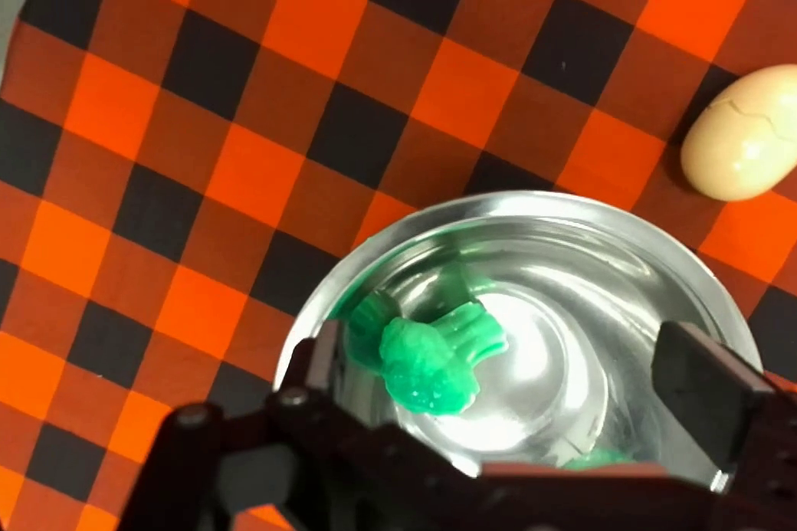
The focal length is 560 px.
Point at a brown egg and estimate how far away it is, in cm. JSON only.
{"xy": [756, 132], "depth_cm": 23.9}
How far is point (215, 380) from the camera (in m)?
0.321
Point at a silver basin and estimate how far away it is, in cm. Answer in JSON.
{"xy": [529, 202], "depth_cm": 21.0}
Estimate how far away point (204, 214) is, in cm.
30.1
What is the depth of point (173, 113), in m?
0.290
